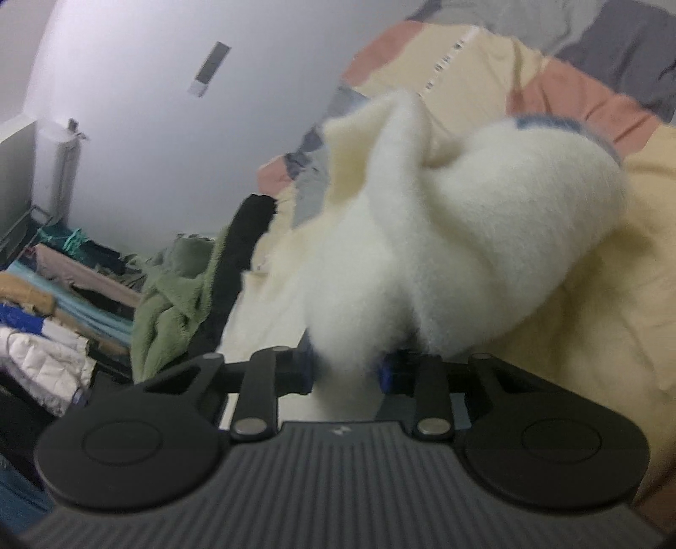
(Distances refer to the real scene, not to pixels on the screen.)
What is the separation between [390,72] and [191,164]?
1.679 meters

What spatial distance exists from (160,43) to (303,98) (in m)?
0.972

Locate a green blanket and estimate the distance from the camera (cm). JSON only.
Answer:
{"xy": [173, 291], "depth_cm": 81.3}

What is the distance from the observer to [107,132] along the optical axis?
1.536m

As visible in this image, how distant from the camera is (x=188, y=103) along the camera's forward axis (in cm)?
155.5

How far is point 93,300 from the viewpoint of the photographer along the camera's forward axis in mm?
1511

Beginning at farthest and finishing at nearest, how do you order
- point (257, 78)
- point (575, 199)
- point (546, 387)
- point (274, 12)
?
point (257, 78)
point (274, 12)
point (575, 199)
point (546, 387)

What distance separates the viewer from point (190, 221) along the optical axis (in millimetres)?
2069

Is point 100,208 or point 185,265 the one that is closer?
point 185,265

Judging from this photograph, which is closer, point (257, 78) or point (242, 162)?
point (257, 78)

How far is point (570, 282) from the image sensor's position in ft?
0.499

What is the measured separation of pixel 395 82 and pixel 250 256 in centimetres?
53.1

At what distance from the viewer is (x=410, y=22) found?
0.580m

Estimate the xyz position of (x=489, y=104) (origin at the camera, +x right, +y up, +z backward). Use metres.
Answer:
(0.165, 0.179, -0.296)

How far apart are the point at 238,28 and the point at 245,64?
231 mm

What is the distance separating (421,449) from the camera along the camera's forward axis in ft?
0.165

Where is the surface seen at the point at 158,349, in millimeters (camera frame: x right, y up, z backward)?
(-502, -236, -726)

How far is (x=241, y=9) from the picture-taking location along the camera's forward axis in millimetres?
1238
